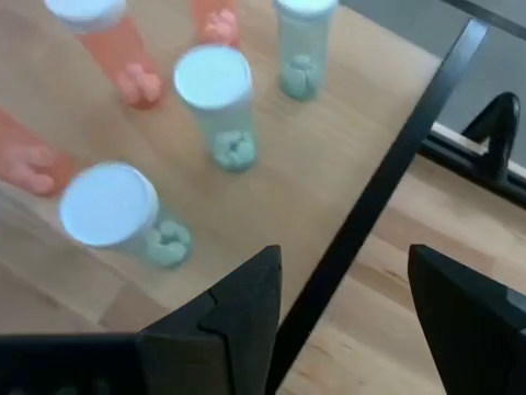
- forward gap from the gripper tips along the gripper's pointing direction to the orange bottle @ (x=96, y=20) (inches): 2.0
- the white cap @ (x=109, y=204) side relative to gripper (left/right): left
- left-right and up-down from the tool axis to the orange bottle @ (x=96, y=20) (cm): 9.3 to the left, 7.1 up
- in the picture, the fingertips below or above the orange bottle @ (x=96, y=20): below
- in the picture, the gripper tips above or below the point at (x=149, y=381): above
